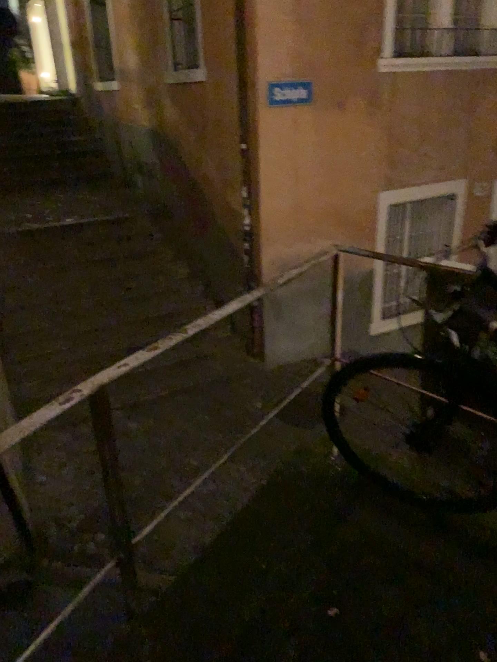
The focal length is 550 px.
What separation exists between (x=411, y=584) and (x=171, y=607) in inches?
29.1

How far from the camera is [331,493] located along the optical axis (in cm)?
209

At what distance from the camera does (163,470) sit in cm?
449

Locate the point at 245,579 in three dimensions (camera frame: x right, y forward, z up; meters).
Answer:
(0.00, 1.73, -0.81)

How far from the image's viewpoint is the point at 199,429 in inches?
196

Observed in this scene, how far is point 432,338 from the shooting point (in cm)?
169

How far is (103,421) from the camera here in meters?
1.14

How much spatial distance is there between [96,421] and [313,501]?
1.17 metres

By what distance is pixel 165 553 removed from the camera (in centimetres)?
353

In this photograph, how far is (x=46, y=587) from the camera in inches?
123

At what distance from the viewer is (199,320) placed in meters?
1.35

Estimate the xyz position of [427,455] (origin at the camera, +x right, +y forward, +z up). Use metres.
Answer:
(0.65, 1.96, -0.47)

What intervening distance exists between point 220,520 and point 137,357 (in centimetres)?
294

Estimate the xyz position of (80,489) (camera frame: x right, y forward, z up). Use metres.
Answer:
(-1.33, 4.35, -1.31)

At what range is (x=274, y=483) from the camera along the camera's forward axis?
6.95 ft
